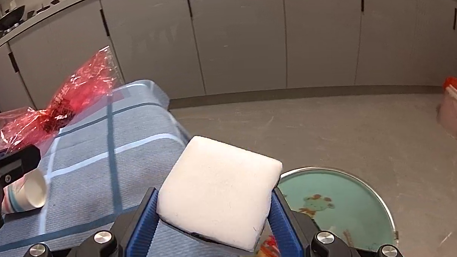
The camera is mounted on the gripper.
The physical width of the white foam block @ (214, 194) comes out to 2.2 inches.
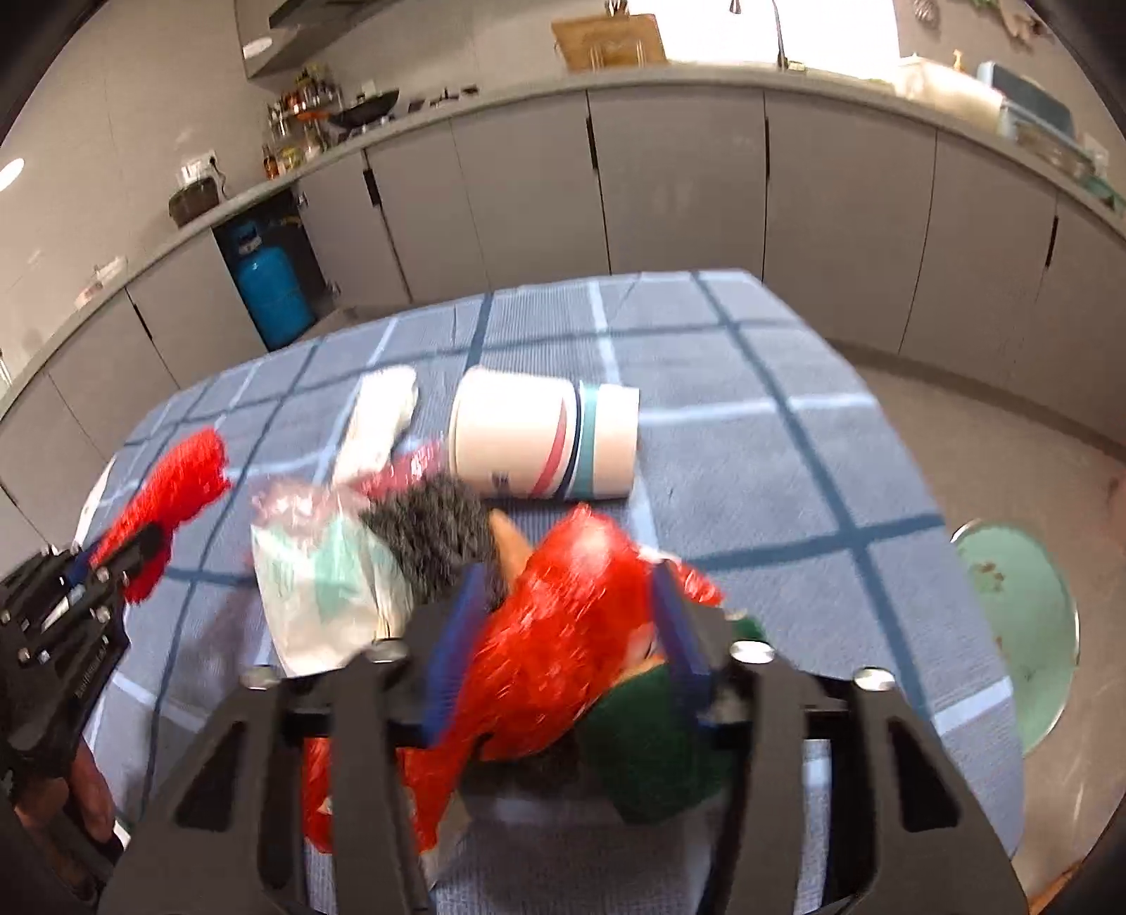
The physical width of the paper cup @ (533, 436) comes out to 2.3 inches.
